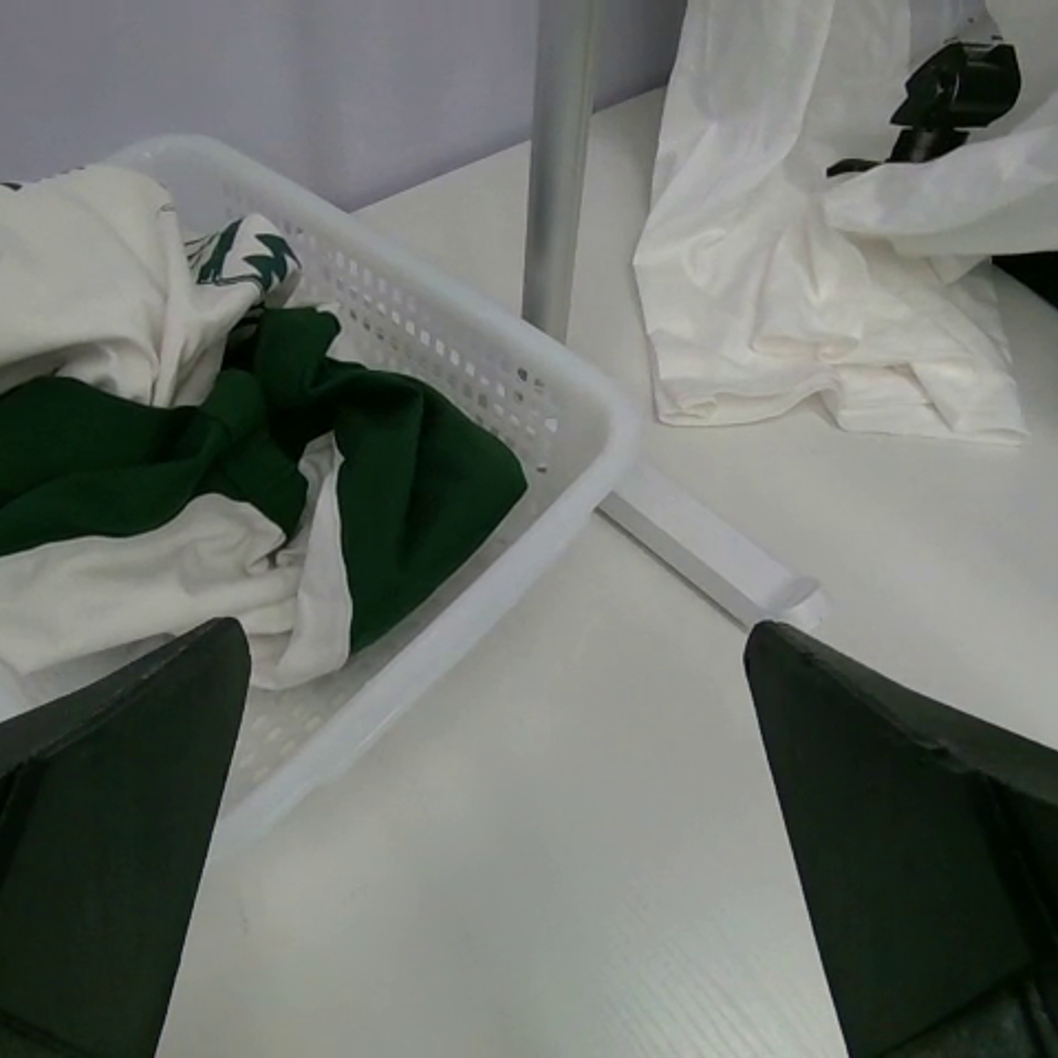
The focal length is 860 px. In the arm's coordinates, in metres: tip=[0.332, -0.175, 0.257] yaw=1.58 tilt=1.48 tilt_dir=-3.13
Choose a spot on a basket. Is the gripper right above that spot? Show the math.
Basket: at (411, 320)
Where the gripper would land: (523, 927)
Offset right in the image ≈ -0.055 m
Offset up in the image ≈ 0.263 m
Image right, in the arm's axes = (cos(yaw), sin(yaw)) = (cos(1.58), sin(1.58)) = (-0.009, 1.000)
Image up, in the arm's axes = (-sin(yaw), cos(yaw)) = (-1.000, -0.009)
Move = offset right * image right + offset up * image up = -0.055 * (-0.009, 1.000) + 0.263 * (-1.000, -0.009) = (-0.263, -0.057) m
Goal = tip + move = (0.332, -0.175) + (-0.263, -0.057) = (0.069, -0.232) m
Distance to move = sqrt((-0.263)^2 + (-0.057)^2) = 0.269 m
Lined up (within 0.02 m)? 0.269 >= 0.02, so no
